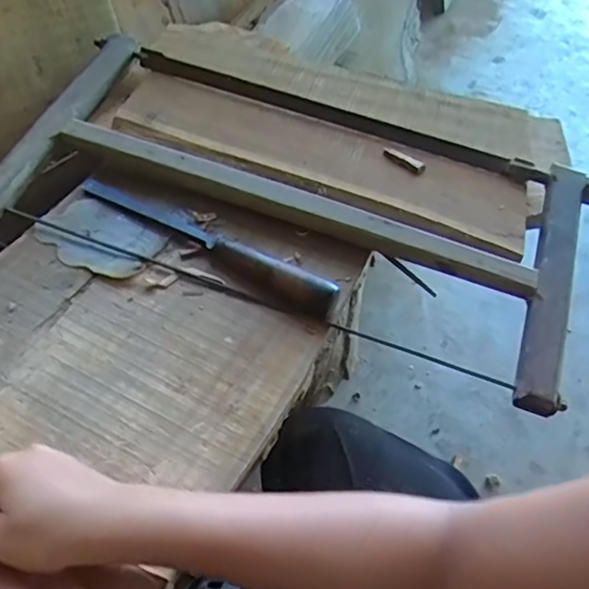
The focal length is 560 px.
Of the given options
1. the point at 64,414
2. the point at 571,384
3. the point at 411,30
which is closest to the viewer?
the point at 64,414

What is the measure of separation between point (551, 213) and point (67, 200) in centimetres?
51.1

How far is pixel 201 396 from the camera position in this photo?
1.557 feet

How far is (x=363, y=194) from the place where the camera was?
0.595 metres

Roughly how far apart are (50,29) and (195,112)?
22.4 centimetres

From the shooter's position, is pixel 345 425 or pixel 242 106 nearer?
pixel 345 425

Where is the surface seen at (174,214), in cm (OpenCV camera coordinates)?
(-12.5, -8.4, 58.7)

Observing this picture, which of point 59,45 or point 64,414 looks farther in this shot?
point 59,45

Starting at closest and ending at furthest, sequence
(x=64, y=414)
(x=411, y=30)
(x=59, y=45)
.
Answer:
(x=64, y=414) → (x=59, y=45) → (x=411, y=30)

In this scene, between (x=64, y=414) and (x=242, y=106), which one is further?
(x=242, y=106)

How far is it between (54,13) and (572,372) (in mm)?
884

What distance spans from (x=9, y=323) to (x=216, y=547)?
0.288 m

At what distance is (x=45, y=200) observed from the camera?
701 mm

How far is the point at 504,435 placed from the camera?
0.815m

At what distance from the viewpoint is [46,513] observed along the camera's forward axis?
32.9 centimetres

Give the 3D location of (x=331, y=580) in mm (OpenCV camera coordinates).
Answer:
(22, 171, 336)

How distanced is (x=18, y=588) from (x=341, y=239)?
402 mm

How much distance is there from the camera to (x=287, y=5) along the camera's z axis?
85.0 centimetres

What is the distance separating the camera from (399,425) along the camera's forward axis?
821mm

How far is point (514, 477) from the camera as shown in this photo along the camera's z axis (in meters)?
0.778

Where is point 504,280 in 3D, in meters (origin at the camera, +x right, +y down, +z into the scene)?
(0.209, -0.014, 0.555)

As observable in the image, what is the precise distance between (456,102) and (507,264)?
262mm

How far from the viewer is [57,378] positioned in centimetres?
46.8
